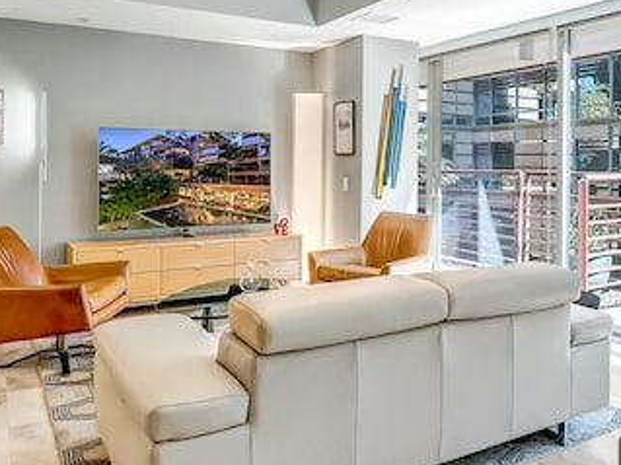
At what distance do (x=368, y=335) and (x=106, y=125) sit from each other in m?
3.92

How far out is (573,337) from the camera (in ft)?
8.74

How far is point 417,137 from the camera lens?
18.1 feet

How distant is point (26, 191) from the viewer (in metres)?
5.03

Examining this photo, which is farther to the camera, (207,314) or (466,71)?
(466,71)

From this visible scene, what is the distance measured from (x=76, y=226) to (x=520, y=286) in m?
4.00

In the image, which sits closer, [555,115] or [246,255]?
[555,115]

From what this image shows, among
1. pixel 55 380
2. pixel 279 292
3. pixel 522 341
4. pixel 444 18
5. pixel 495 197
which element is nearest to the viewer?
pixel 279 292

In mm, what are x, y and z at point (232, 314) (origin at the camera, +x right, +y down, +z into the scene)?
(-254, 264, 2060)

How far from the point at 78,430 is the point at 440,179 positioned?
3948 mm

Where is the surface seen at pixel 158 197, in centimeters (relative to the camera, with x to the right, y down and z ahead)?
(-131, -32, 533)

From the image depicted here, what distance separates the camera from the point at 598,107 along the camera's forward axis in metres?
4.26

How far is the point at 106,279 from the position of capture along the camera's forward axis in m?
4.12

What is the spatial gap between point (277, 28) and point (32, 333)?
2.88m

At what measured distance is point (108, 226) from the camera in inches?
204

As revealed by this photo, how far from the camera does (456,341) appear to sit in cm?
229

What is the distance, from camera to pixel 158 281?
200 inches

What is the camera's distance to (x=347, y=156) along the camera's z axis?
5.51m

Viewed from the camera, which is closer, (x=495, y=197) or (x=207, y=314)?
(x=207, y=314)

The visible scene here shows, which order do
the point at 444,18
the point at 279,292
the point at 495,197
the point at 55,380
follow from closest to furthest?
the point at 279,292 → the point at 55,380 → the point at 444,18 → the point at 495,197

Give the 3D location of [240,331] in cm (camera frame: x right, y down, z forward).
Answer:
(-22, 31, 199)

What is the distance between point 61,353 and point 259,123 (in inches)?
113

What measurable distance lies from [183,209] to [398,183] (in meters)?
1.94
